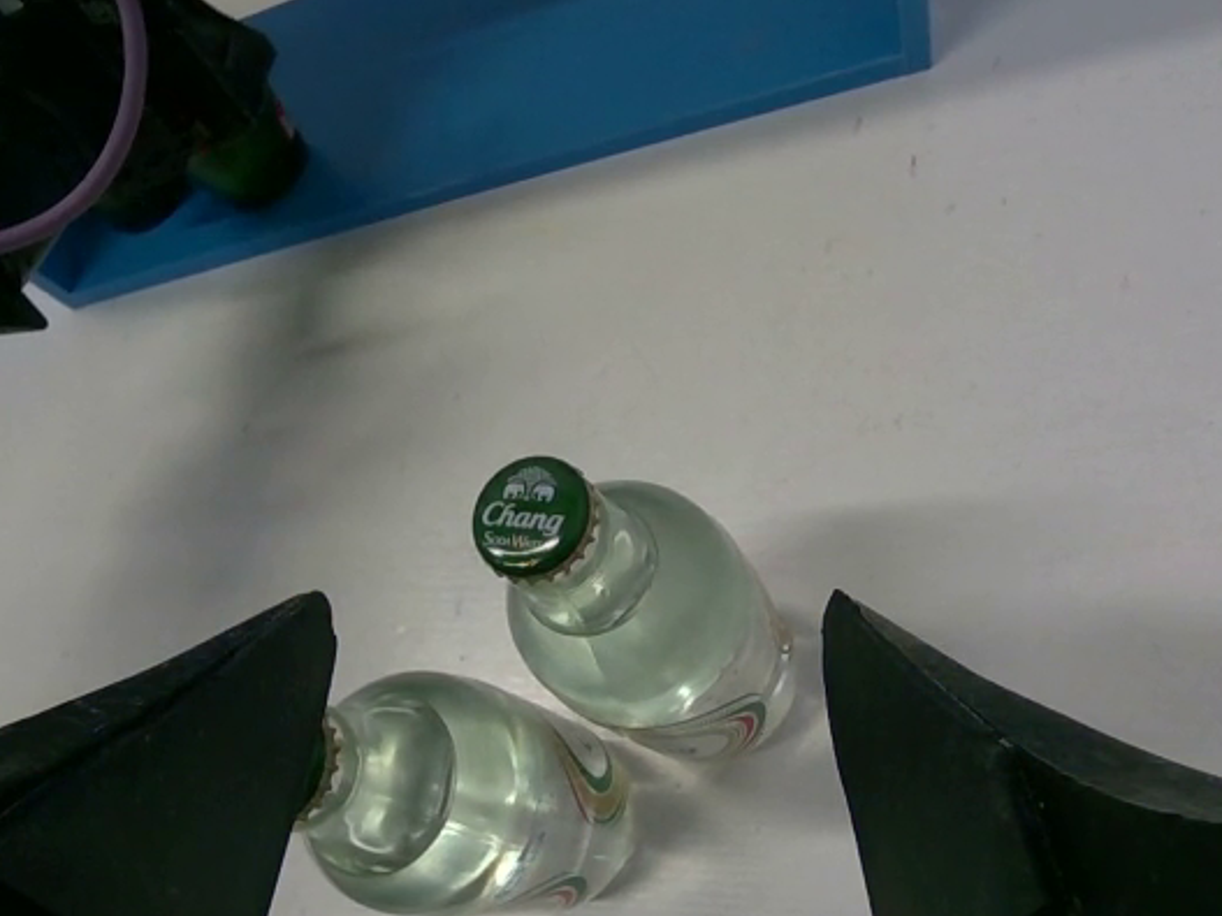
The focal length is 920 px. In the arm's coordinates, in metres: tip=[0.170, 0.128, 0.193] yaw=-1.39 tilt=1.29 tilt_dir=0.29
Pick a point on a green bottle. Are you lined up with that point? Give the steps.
Green bottle: at (645, 620)
Spot straight below the gripper: (788, 766)
Gap right in the picture ≈ -0.009 m
Gap up in the picture ≈ 0.019 m
Picture right, in the arm's axes = (cos(yaw), sin(yaw)) = (cos(-1.39), sin(-1.39)) = (0.180, -0.984)
Picture up, in the arm's axes = (-sin(yaw), cos(yaw)) = (0.984, 0.180)
Move = gap right × picture right + gap up × picture up = -0.009 × (0.180, -0.984) + 0.019 × (0.984, 0.180) = (0.017, 0.012) m
Goal = tip + move = (0.170, 0.128) + (0.017, 0.012) = (0.187, 0.140) m
Length of the move = √(0.017² + 0.012²) = 0.021 m
Lined up (within 0.02 m)? 0.021 ≥ 0.02, so no
